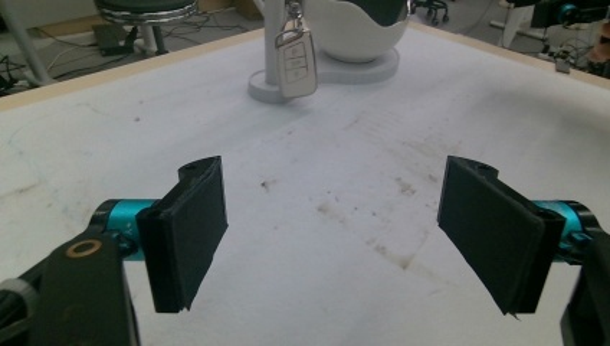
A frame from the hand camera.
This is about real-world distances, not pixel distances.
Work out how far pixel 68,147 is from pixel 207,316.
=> Around 203 mm, point to point.
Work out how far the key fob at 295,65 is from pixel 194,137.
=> Around 122 mm, point to point.
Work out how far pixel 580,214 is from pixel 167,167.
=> Around 255 mm, point to point.
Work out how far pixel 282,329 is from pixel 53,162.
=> Around 228 mm, point to point.
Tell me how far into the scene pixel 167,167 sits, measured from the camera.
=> 256 mm, roughly.
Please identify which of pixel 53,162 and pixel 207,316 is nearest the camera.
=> That's pixel 207,316.
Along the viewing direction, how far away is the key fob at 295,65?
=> 313 mm from the camera.
